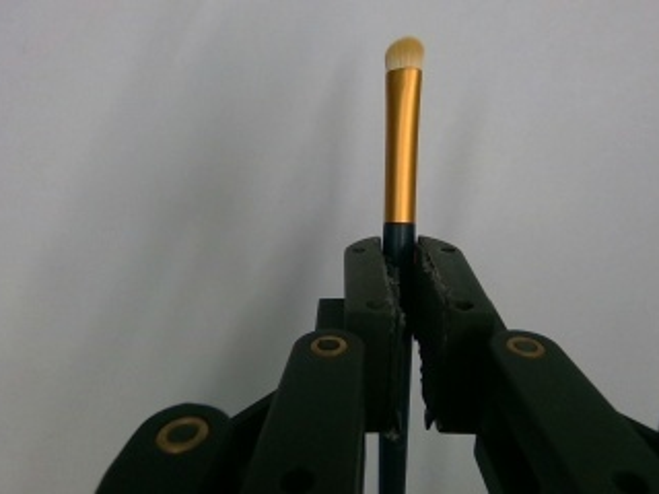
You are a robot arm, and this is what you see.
(1) What's the range from the camera to the spot at pixel column 379, row 398? A rough figure will do.
Solution: 8 centimetres
(2) Is the spot at pixel column 167, row 410 out past 3 centimetres from the camera? (yes/no)
Solution: yes
(3) Would the spot at pixel column 254, row 95 be more than 30 centimetres from the camera in this shot? (yes/no)
Solution: no
(4) What's the camera's distance to the spot at pixel column 577, row 350? A rough figure will do.
Solution: 15 centimetres
(5) What's the distance between the spot at pixel column 639, row 23 and the spot at pixel column 254, row 95? A rough figure will do.
Solution: 15 centimetres
(6) What is the distance between the camera and the spot at pixel column 167, row 54? A rough figure will do.
Solution: 17 centimetres
(7) How far does the spot at pixel column 639, row 23 lie from the point of view of this shot? A rough figure will do.
Solution: 16 centimetres
(8) How far is the spot at pixel column 258, row 83 from where the picture was taken? A rough figure will do.
Solution: 17 centimetres
